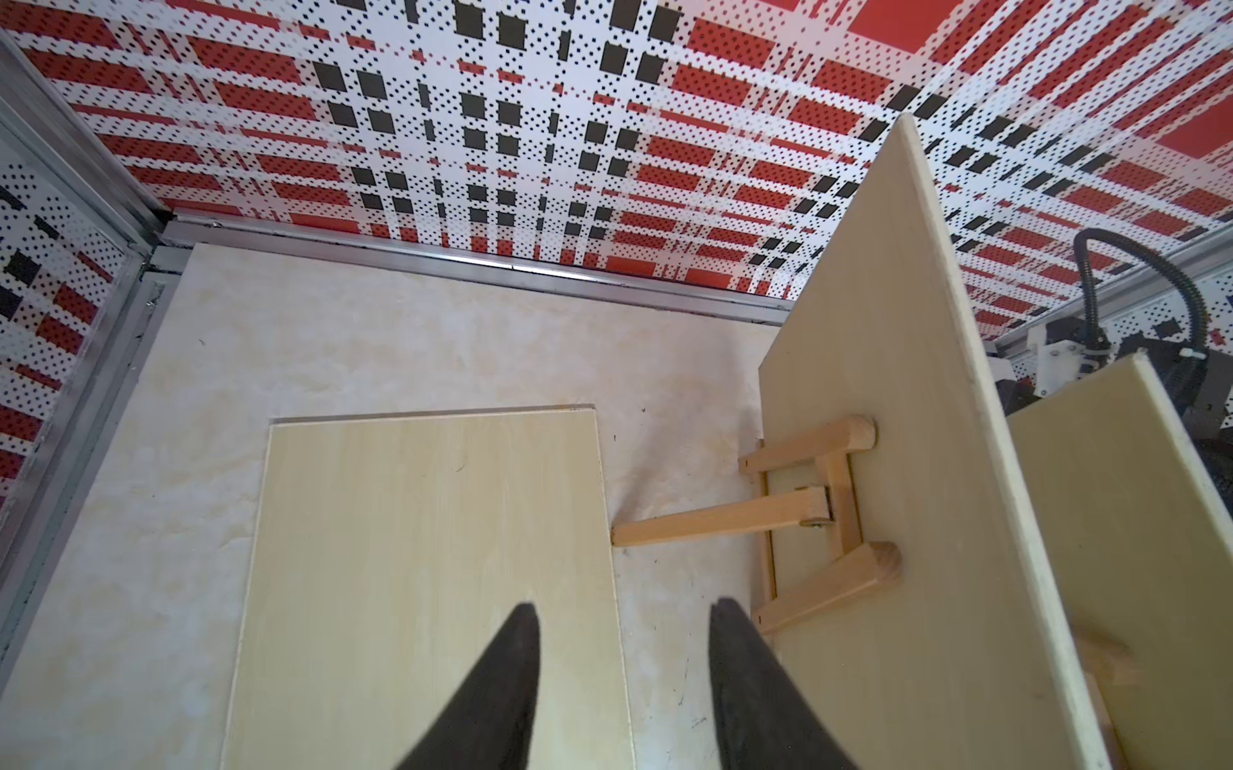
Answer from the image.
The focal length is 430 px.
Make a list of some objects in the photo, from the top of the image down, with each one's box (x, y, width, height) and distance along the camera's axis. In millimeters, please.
1. light wooden board: [760, 117, 347, 653], 172 mm
2. light wooden board: [225, 409, 408, 361], 377 mm

